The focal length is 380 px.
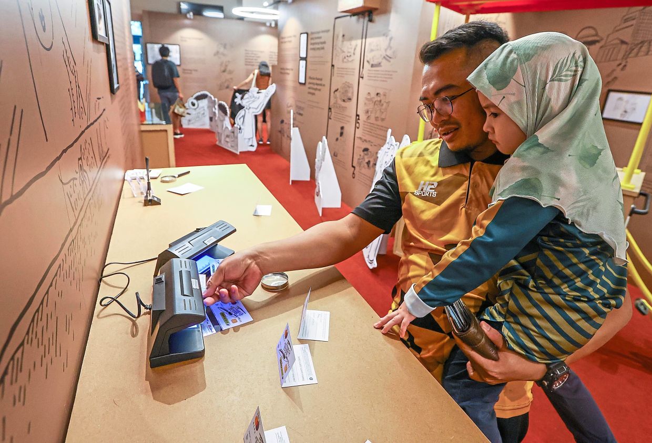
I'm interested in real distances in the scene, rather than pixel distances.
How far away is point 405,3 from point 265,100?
12.3ft

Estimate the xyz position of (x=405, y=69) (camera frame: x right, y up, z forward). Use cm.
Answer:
(70, 134, 330)

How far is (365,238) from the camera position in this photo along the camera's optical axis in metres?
1.41

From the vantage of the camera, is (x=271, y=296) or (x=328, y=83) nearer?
(x=271, y=296)

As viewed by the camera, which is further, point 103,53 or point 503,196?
point 103,53

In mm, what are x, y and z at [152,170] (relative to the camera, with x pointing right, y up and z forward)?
(-1128, 333, 2438)

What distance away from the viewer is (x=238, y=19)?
9836mm

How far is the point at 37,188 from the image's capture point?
0.70 metres

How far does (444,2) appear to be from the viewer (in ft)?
7.34

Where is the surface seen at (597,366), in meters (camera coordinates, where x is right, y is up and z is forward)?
(1.62, -0.86, 2.24)

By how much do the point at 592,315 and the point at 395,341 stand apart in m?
0.52

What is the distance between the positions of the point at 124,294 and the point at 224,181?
121 centimetres

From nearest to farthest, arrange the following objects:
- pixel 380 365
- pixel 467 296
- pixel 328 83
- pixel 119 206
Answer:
pixel 380 365 < pixel 467 296 < pixel 119 206 < pixel 328 83

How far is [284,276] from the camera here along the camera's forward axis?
1291 mm

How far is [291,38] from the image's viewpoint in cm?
613

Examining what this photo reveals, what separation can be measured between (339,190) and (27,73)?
12.0 feet

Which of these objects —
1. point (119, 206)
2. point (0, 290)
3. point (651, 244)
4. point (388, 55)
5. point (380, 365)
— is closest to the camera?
point (0, 290)

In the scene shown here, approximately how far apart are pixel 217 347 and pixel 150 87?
10.5m

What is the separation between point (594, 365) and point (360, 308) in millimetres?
1934

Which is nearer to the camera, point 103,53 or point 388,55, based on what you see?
point 103,53

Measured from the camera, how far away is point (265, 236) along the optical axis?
5.16 ft

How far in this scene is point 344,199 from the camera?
4.71 meters

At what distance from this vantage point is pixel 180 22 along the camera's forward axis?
945 cm
